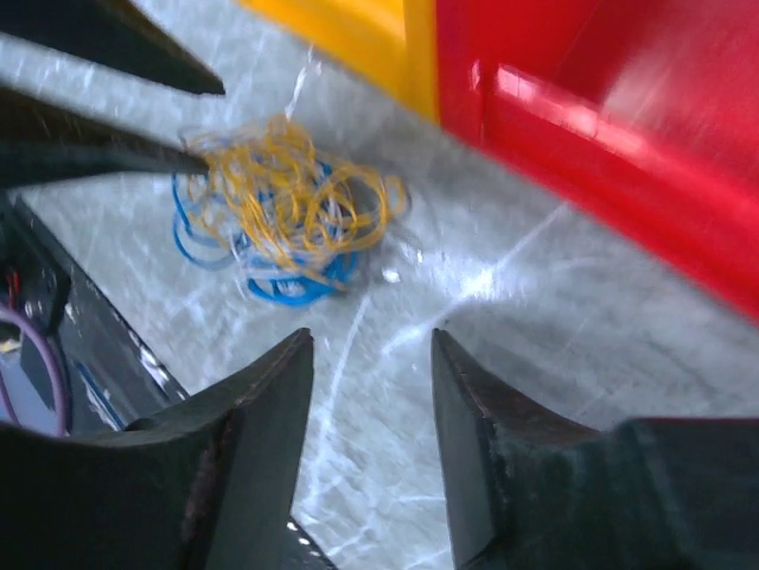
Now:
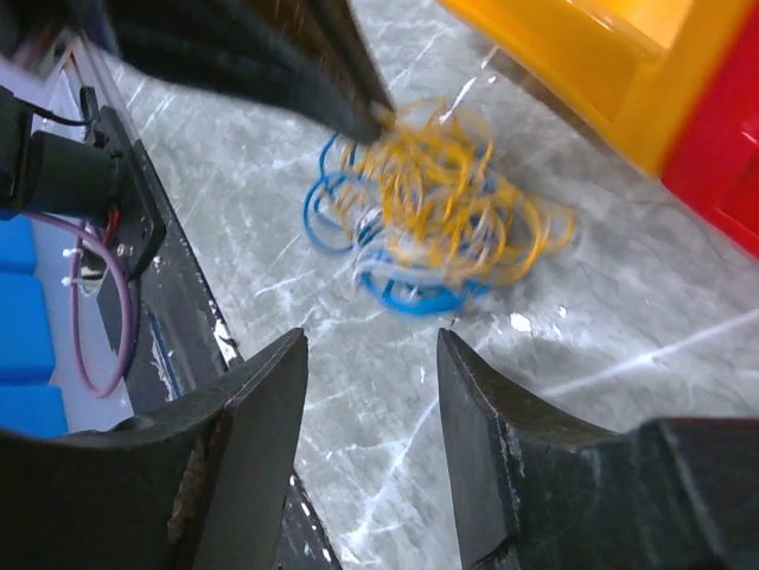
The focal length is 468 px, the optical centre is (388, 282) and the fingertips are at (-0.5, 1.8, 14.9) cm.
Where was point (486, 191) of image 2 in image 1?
[327, 177]
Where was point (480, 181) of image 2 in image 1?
[317, 170]
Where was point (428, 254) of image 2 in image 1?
[296, 247]
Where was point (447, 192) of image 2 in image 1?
[289, 192]
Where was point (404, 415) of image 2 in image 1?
[321, 382]
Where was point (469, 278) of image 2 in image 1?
[337, 254]
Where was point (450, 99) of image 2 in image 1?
[289, 94]
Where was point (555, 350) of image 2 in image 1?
[422, 291]
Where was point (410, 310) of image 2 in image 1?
[300, 298]
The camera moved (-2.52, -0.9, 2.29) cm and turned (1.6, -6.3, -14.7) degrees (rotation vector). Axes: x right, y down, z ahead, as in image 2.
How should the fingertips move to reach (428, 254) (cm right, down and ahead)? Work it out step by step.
Same point in image 1: (296, 247)
Lens distortion: small
Corrected for the turn = (296, 247) rotated by (-1.6, 6.3, 14.7) degrees = (358, 245)
Parallax in x = 358 - 428 = -70 px
Pixels from centre = 358 - 388 = -30 px
Depth = (focal length * move right - pixels from centre * move ahead) / parallax = (468 * (-2.52) - (-30) * 2.29) / (-70) = (-1179.36 - (-68.7)) / (-70) = -1110.66 / (-70) = 15.9 cm
Right of the camera = (x - centre x) * depth / focal length = (428 - 388) * 15.9 / 468 = 1.4 cm
Down from the camera = (y - centre y) * depth / focal length = (254 - 282) * 15.9 / 468 = -1.0 cm
Offset = (right, down, depth) - fingertips = (1.4, -1.0, 15.9) - (-0.5, 1.8, 14.9) = (1.9, -2.8, 1.0) cm
Between the fingers? no
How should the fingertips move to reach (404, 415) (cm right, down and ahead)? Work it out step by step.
Same point in image 1: (321, 382)
Lens distortion: small
Corrected for the turn = (321, 382) rotated by (-1.6, 6.3, 14.7) degrees = (348, 381)
Parallax in x = 348 - 404 = -56 px
Pixels from centre = 348 - 388 = -40 px
Depth = (focal length * move right - pixels from centre * move ahead) / parallax = (468 * (-2.52) - (-40) * 2.29) / (-56) = (-1179.36 - (-91.6)) / (-56) = -1087.76 / (-56) = 19.4 cm
Right of the camera = (x - centre x) * depth / focal length = (404 - 388) * 19.4 / 468 = 0.7 cm
Down from the camera = (y - centre y) * depth / focal length = (415 - 282) * 19.4 / 468 = 5.5 cm
Offset = (right, down, depth) - fingertips = (0.7, 5.5, 19.4) - (-0.5, 1.8, 14.9) = (1.2, 3.7, 4.5) cm
Between the fingers? no
